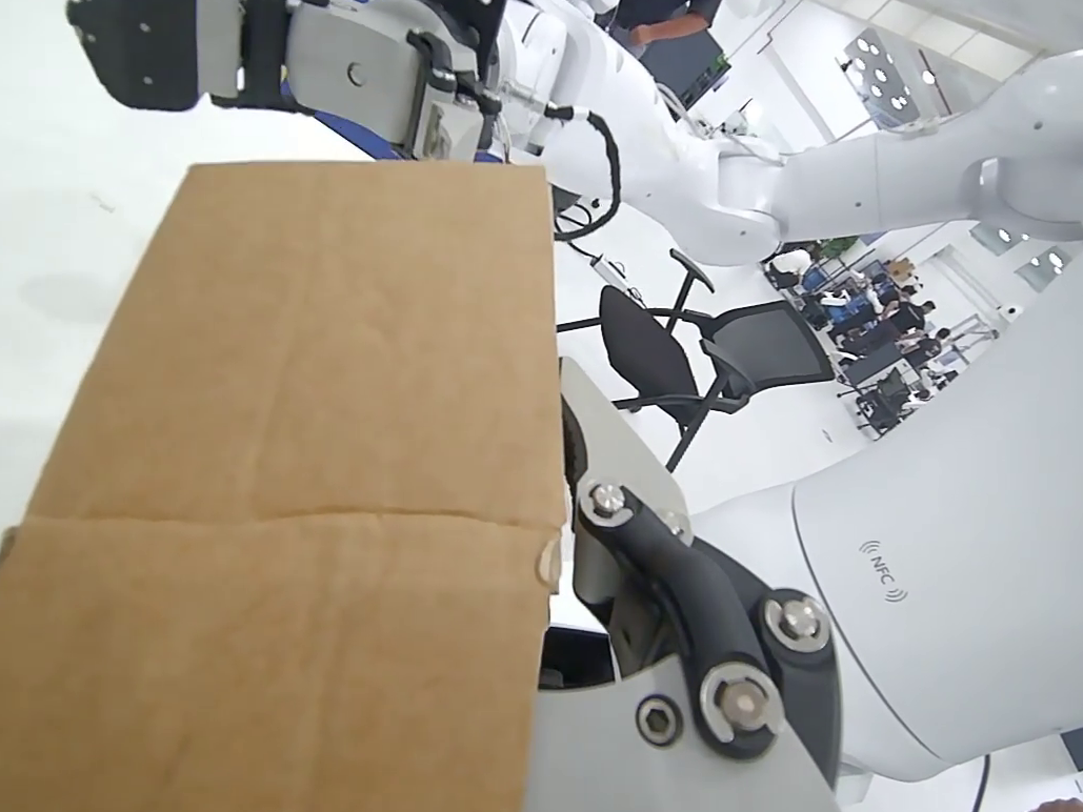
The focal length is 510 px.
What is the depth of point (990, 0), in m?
4.738
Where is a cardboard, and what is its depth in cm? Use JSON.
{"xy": [256, 631], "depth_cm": 5.3}
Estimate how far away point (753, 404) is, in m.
3.453
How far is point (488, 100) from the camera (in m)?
0.202
